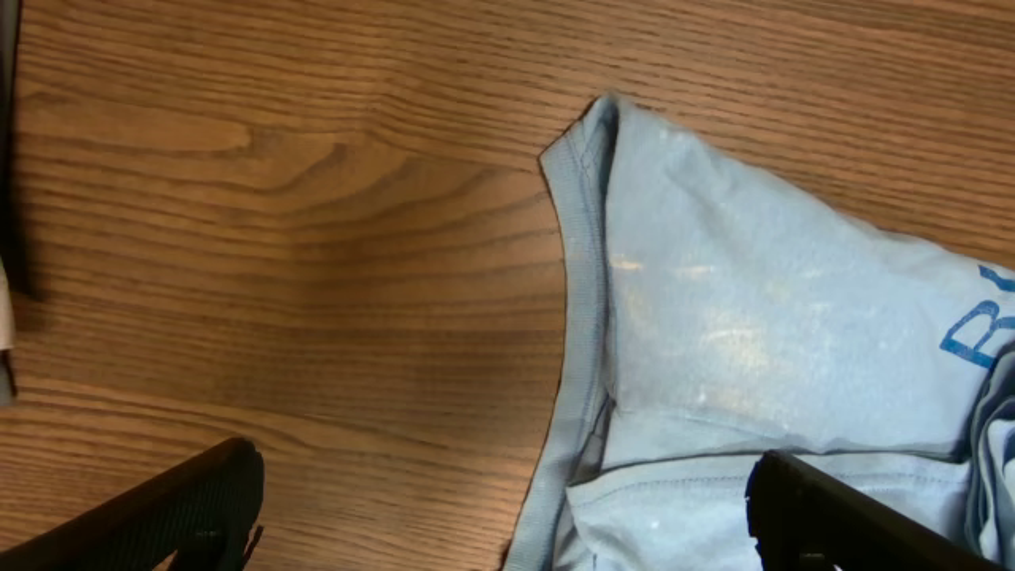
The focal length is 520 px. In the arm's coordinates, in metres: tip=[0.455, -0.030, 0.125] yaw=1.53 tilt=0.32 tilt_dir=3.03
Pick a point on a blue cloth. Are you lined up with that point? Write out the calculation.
Blue cloth: pixel (784, 327)
Going straight down, the gripper lands at: (499, 325)
Error right in the picture ~ 0.120 m
Error up in the picture ~ 0.002 m
Picture right, in the arm's axes = (cos(yaw), sin(yaw)) = (cos(1.53), sin(1.53)) = (0.041, 0.999)
Picture up, in the arm's axes = (-sin(yaw), cos(yaw)) = (-0.999, 0.041)
Move = error right * picture right + error up * picture up = 0.120 * (0.041, 0.999) + 0.002 * (-0.999, 0.041) = (0.003, 0.120) m
Target = tip + move = (0.455, -0.030) + (0.003, 0.120) = (0.458, 0.090) m
Length of the move = sqrt(0.003**2 + 0.120**2) = 0.120 m
Lined up (within 0.02 m)? 0.120 >= 0.02, so no
